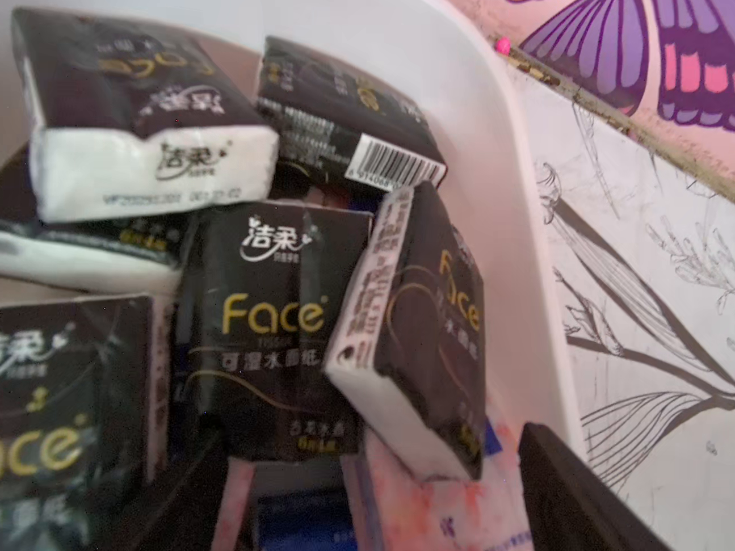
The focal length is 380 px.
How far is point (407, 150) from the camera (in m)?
0.12
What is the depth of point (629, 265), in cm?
22.3
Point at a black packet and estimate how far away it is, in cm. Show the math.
Pixel: (356, 130)
Edge pixels: (258, 92), (445, 171)
Size in pixels = √((445 − 258)² + (171 − 92)²) = 203 px
True size ≈ 6.1 cm
Distance = focal length × true size / size in pixels = 380 × 6.1 / 203 = 11.4 cm
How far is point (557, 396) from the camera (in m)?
0.11
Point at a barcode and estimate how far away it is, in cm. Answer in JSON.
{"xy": [382, 165], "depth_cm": 11.9}
